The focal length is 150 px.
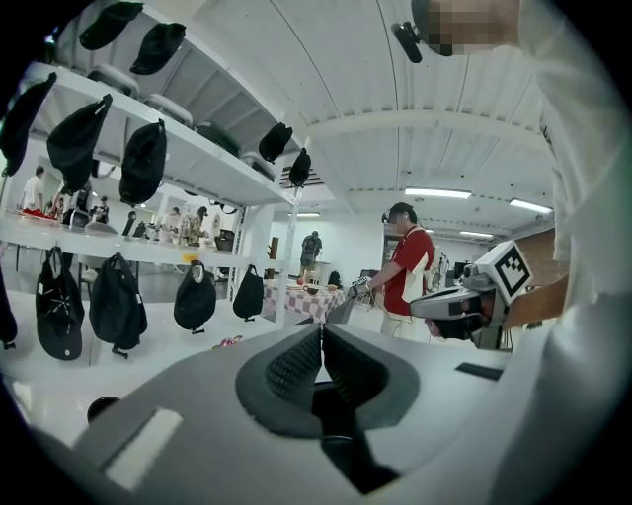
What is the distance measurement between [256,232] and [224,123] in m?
0.881

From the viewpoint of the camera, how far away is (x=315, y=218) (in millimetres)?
4789

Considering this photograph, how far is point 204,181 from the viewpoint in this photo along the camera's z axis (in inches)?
28.80

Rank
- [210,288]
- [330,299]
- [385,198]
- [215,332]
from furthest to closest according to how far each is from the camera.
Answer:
[385,198], [330,299], [215,332], [210,288]

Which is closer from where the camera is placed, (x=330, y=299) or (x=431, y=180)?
(x=330, y=299)

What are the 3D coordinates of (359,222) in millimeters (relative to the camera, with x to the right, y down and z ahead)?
(1231, -844, 4280)

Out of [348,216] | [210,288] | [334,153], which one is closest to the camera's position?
[210,288]

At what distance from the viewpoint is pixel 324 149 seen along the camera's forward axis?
227.7 centimetres

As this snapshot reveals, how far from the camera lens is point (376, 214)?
13.481ft

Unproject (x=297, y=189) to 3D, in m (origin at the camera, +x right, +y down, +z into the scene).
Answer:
(-0.141, -0.419, 0.973)

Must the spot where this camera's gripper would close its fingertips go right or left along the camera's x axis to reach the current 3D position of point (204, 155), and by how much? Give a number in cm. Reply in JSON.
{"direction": "left", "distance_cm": 45.7}

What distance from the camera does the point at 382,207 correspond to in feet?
13.073

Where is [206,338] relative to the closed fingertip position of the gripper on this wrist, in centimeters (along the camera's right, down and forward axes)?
(-52.8, 35.9, 43.1)

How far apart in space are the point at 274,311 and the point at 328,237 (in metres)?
3.458

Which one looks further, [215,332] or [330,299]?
[330,299]

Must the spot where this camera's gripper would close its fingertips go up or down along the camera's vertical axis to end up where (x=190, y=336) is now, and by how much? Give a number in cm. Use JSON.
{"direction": "down", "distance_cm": 34.5}

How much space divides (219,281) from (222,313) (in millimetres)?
2424

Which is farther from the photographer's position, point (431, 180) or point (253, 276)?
point (431, 180)

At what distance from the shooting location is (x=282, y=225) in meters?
4.903

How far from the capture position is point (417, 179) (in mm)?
2497

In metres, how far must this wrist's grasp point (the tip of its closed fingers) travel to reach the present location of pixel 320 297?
1.159

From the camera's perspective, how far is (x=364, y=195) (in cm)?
353.5

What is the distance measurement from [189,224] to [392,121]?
3960 millimetres

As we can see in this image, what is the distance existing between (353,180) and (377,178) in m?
0.548

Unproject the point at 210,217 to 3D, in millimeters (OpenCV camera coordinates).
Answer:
(-2611, -814, 3127)

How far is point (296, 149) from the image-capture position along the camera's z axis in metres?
0.960

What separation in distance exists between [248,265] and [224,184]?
527 millimetres
